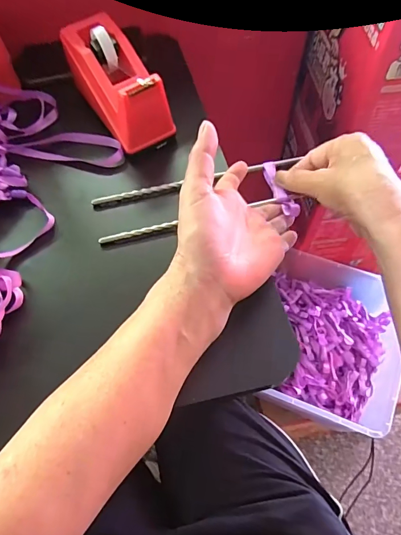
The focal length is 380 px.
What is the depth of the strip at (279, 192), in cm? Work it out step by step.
Opposite edges: (264, 163), (294, 218)
True span ≈ 6.2 cm
Apparent span = √((294 − 264)² + (218 − 163)²) = 63 px
Depth = focal length × true span ÷ apparent span = 380 × 6.2 ÷ 63 = 37.4 cm
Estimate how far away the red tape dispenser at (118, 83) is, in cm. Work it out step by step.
Opposite edges: (74, 23), (162, 141)
True span ≈ 15.6 cm
Apparent span = √((162 − 74)² + (141 − 23)²) = 147 px
Depth = focal length × true span ÷ apparent span = 380 × 15.6 ÷ 147 = 40.3 cm
